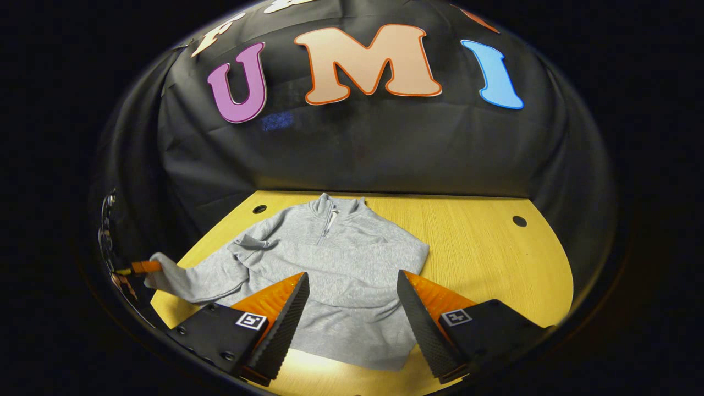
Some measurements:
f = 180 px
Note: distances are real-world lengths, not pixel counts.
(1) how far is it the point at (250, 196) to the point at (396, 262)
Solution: 68.9 cm.
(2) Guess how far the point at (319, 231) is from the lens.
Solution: 44.8 cm.
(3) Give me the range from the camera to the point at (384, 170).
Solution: 52.6 cm.
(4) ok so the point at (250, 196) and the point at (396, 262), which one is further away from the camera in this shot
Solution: The point at (250, 196).
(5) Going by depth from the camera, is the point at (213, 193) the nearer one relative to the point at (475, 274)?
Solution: Nope.
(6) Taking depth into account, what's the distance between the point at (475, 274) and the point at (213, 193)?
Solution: 100.0 cm.
